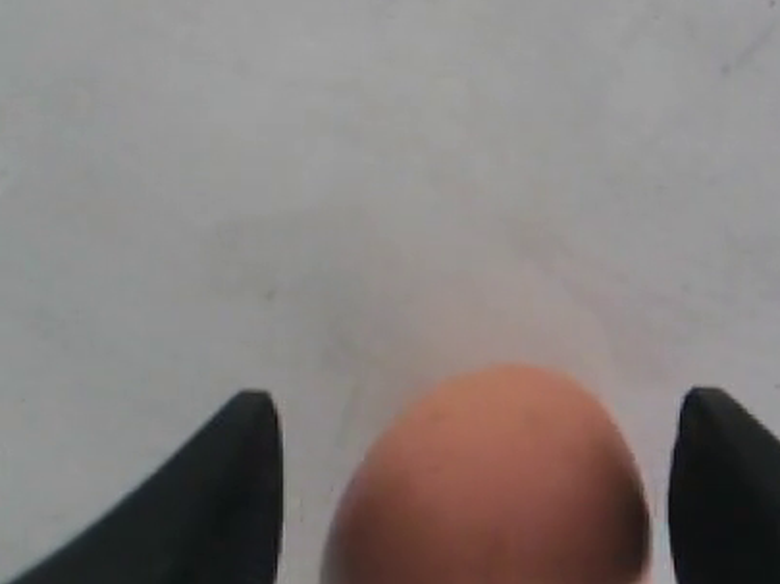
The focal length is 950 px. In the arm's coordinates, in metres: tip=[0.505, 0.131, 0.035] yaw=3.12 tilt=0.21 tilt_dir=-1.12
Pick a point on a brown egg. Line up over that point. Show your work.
Brown egg: pixel (484, 581)
Spot straight below the gripper: (480, 460)
Offset right in the picture: about 0.001 m
Offset up in the picture: about -0.007 m
Picture right, in the arm's axes = (cos(yaw), sin(yaw)) = (cos(3.12), sin(3.12)) = (-1.000, 0.022)
Picture up, in the arm's axes = (-sin(yaw), cos(yaw)) = (-0.022, -1.000)
Move = offset right * picture right + offset up * picture up = 0.001 * (-1.000, 0.022) + (-0.007) * (-0.022, -1.000) = (-0.001, 0.007) m
New position = tip + move = (0.505, 0.131) + (-0.001, 0.007) = (0.504, 0.138) m
Length of the move = sqrt((-0.001)^2 + 0.007^2) = 0.007 m
Lined up already (within 0.02 m)? 0.007 < 0.02, so yes
